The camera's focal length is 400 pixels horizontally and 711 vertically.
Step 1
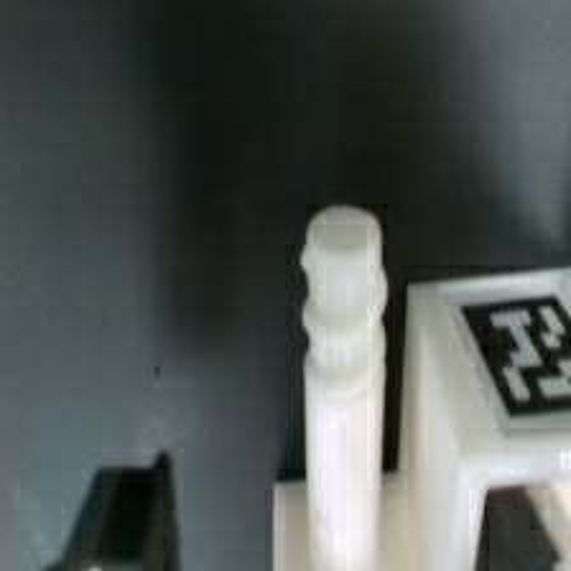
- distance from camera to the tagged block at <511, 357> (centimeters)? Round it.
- Approximately 7 centimetres.
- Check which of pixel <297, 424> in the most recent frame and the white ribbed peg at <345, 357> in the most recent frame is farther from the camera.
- Pixel <297, 424> in the most recent frame is further away.
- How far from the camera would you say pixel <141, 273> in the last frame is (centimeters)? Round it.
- 8 centimetres or so.
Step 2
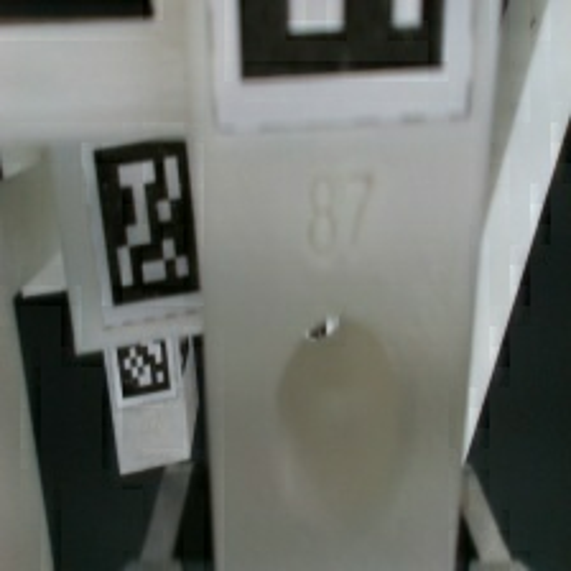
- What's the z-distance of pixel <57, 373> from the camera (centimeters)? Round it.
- Close to 20 centimetres.
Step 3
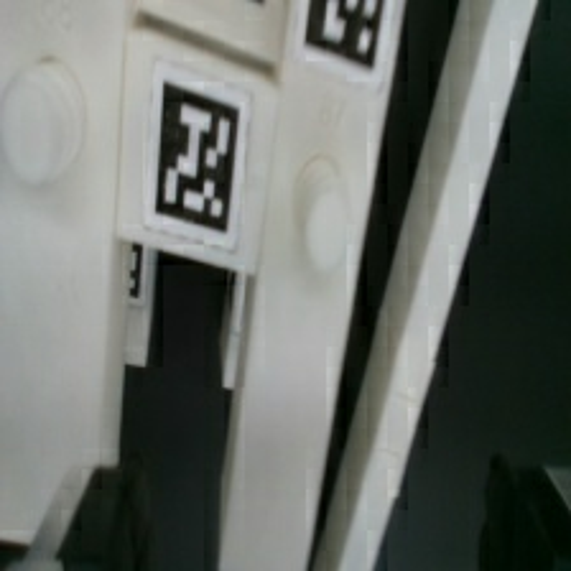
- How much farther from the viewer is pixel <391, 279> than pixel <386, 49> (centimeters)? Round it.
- That's about 12 centimetres.
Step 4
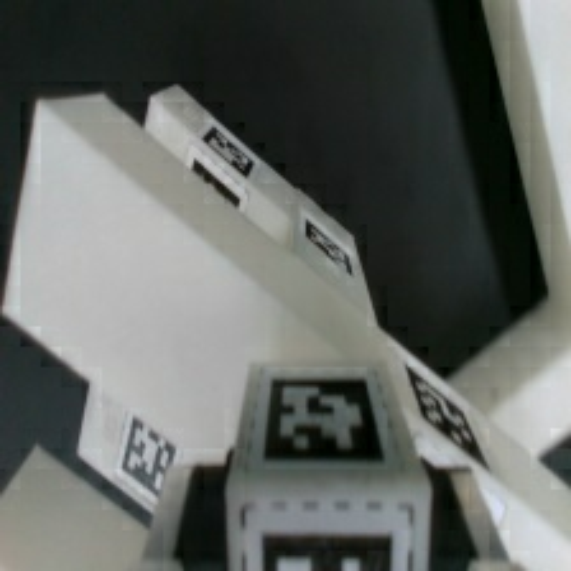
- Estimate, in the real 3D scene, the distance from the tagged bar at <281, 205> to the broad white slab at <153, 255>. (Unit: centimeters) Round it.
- Best guess: 7 centimetres.
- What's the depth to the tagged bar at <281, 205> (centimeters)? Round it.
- About 16 centimetres.
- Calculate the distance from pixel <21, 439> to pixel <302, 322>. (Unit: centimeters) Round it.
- approx 19 centimetres
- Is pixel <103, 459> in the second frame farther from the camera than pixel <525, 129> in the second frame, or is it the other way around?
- Pixel <103, 459> in the second frame is further away.
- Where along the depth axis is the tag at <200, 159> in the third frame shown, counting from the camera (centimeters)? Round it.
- Close to 11 centimetres.
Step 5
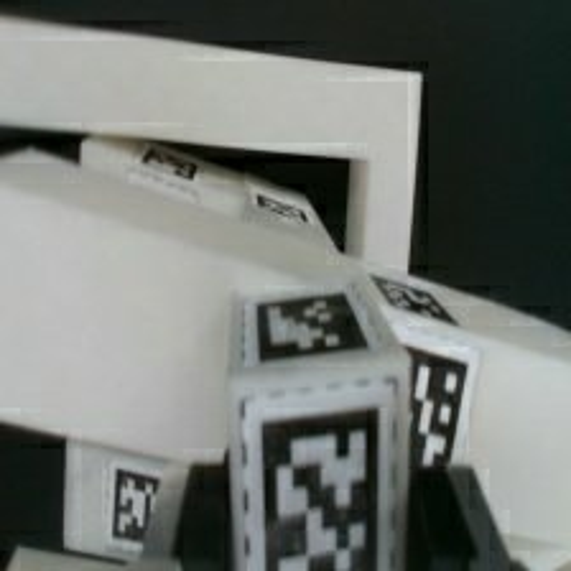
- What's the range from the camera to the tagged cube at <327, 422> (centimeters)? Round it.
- The tagged cube at <327, 422> sits about 7 centimetres away.
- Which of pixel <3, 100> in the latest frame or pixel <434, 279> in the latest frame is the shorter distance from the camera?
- Pixel <3, 100> in the latest frame, by the look of it.
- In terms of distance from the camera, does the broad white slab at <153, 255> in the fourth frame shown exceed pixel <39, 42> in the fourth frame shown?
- No.
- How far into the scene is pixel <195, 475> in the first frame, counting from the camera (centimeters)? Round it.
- Maybe 10 centimetres.
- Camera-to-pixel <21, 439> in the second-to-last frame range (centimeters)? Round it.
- Close to 21 centimetres.
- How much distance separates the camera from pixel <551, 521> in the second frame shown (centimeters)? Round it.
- Somewhere near 22 centimetres.
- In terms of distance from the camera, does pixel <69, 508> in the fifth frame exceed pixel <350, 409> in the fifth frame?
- Yes.
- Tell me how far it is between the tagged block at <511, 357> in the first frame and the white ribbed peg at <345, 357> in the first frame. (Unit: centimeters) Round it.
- Roughly 3 centimetres in a straight line.
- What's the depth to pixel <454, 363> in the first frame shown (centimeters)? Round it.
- It's 7 centimetres away.
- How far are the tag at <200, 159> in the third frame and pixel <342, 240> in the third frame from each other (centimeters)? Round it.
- I get 4 centimetres.
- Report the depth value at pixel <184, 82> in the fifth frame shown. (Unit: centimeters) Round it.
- The depth is 15 centimetres.
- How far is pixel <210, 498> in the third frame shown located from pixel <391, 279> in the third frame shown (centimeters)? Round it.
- Roughly 13 centimetres.
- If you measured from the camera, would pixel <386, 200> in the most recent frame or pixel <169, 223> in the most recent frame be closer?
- It's pixel <169, 223> in the most recent frame.
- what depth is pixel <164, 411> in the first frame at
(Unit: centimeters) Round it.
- Depth: 9 centimetres.
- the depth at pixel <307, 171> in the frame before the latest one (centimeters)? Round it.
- Around 19 centimetres.
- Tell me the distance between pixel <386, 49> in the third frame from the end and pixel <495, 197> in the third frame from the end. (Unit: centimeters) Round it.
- It comes to 16 centimetres.
